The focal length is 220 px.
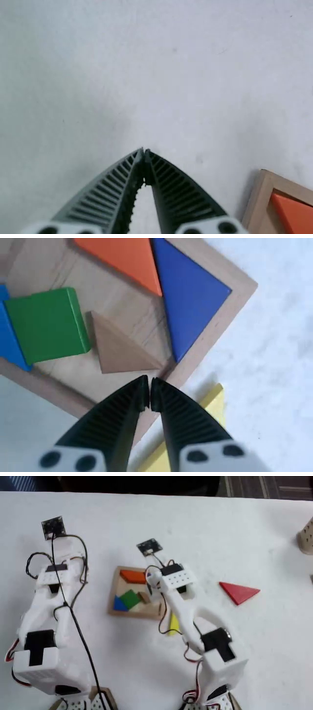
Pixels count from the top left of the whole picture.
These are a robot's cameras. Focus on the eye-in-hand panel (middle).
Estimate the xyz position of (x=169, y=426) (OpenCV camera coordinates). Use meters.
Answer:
(0.003, 0.030, 0.091)

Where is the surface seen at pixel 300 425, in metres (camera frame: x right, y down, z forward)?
(0.089, 0.045, 0.142)

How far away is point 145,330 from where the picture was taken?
126 mm

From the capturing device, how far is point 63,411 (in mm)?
143

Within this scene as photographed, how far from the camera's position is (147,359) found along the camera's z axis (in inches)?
4.94

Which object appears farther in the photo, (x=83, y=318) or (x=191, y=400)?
(x=83, y=318)

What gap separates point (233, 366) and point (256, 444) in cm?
5.7

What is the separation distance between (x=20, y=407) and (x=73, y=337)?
63 mm

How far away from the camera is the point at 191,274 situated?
0.372 feet

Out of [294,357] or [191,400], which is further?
[294,357]

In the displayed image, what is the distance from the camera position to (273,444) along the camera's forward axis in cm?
14.6

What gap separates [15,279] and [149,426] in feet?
0.369

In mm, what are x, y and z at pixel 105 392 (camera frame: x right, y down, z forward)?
(-35, 23, 137)

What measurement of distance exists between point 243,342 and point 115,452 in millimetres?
92

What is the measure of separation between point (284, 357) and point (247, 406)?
37 mm

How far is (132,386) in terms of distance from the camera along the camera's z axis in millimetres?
115

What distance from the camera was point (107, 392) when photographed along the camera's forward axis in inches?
5.41

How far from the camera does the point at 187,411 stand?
0.322 ft

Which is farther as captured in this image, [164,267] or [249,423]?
[249,423]

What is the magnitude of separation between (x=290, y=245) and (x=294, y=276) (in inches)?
0.62

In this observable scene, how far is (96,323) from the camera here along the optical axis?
0.121m
